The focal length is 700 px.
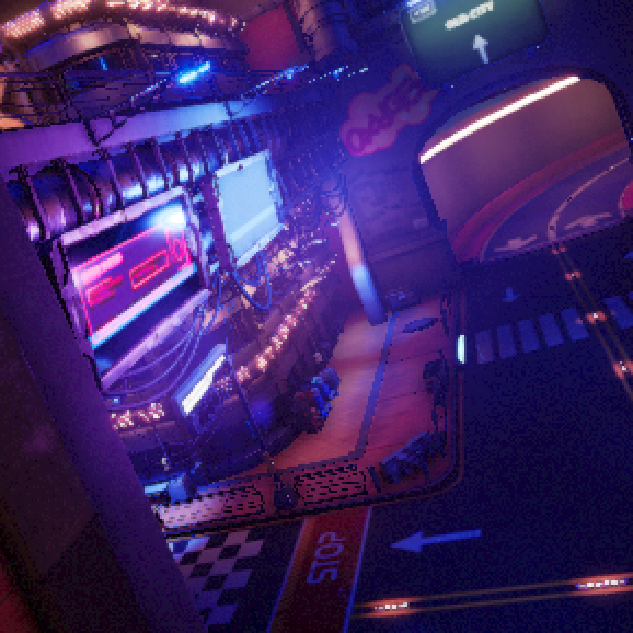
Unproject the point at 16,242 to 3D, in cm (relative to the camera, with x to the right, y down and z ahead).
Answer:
(-453, -112, 984)

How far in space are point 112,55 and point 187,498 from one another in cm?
2019

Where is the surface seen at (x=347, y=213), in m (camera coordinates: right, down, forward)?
(1.69, -7.17, 49.02)

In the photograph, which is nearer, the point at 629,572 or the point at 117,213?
the point at 117,213

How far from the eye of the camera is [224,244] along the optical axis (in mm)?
20687

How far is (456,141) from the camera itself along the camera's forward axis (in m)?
67.2

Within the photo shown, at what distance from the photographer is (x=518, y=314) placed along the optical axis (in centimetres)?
4207

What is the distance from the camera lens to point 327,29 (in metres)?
43.4

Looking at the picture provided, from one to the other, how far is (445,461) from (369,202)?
25401 mm

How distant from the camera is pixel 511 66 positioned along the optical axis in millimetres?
46168

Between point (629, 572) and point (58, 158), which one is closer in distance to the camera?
point (58, 158)

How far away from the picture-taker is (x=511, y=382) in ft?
112

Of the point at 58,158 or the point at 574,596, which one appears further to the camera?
the point at 574,596

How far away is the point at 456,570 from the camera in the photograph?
2282 cm

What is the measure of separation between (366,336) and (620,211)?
70.2ft

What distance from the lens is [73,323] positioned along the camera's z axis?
12.1 metres

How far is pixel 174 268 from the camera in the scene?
56.3 ft

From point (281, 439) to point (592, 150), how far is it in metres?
58.0

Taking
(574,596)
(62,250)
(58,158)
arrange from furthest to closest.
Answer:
(574,596) → (58,158) → (62,250)

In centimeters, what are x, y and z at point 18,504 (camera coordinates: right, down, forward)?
(-311, 196, 695)

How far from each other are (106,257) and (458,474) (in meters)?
18.3

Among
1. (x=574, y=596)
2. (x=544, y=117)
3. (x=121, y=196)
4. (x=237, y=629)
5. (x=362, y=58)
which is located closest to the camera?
(x=121, y=196)

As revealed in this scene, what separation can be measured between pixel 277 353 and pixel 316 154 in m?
14.5
